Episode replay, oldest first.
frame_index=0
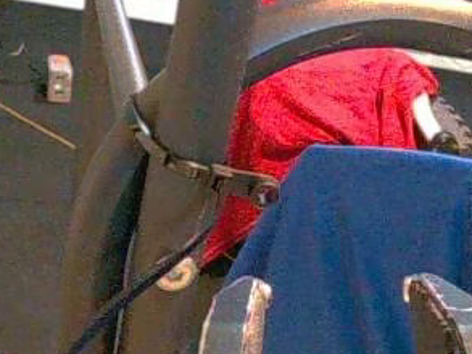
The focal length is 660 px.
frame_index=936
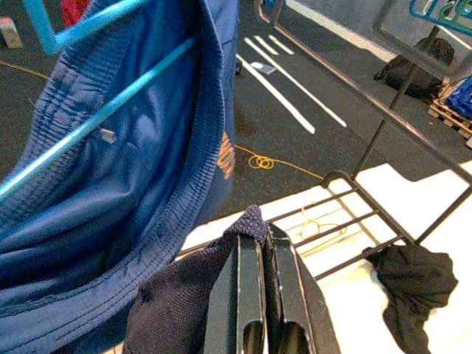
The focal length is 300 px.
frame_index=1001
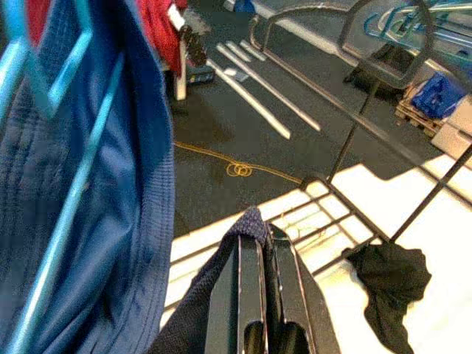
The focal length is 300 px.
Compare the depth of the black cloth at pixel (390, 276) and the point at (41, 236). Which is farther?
The farther one is the black cloth at pixel (390, 276).
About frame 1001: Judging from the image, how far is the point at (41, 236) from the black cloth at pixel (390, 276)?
Around 99.9 centimetres, point to point.
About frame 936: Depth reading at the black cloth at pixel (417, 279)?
It's 87.8 centimetres away.
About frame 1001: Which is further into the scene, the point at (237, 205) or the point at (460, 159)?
The point at (237, 205) is the more distant one.
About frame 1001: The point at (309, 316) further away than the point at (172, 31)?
no
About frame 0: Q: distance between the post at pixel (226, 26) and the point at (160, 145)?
Looks like 3.3 centimetres.
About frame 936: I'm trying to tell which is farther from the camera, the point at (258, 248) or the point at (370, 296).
It would be the point at (370, 296).
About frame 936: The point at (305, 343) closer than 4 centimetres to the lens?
no
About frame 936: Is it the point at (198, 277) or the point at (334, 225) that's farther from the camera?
My answer is the point at (334, 225).
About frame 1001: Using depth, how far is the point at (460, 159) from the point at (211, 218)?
I get 73.1 centimetres.
